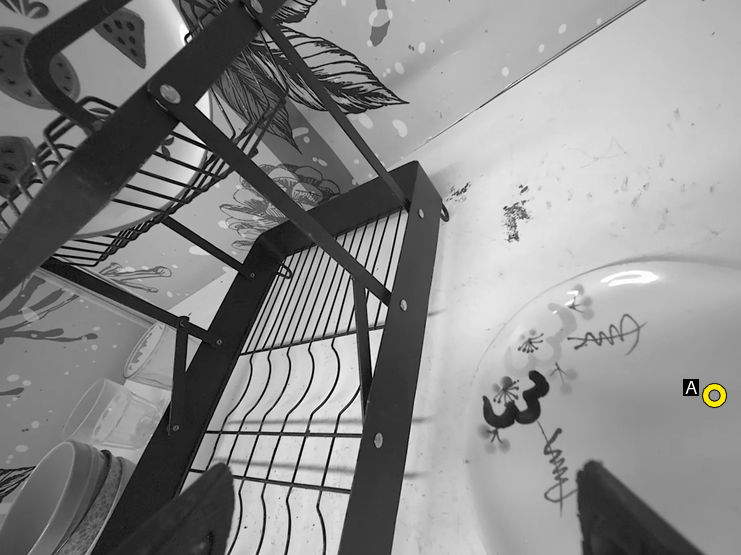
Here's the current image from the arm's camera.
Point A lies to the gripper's right.
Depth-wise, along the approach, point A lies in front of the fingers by 7 cm.
